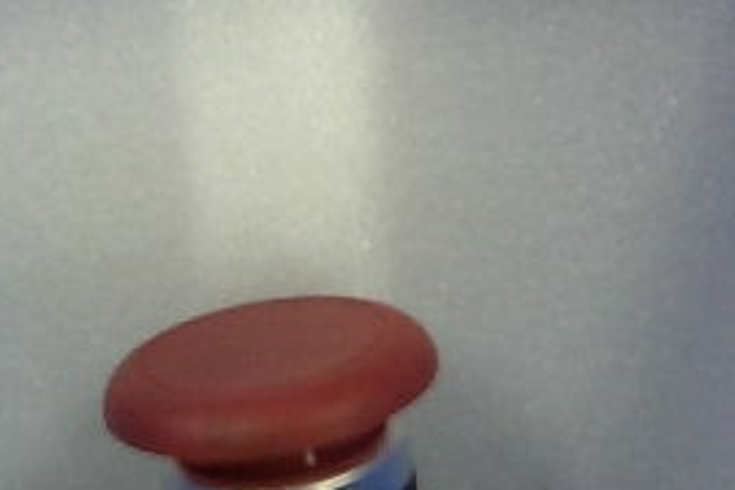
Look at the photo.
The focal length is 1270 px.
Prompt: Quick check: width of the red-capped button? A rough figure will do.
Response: 4 cm

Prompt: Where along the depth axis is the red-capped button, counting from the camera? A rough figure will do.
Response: 14 cm

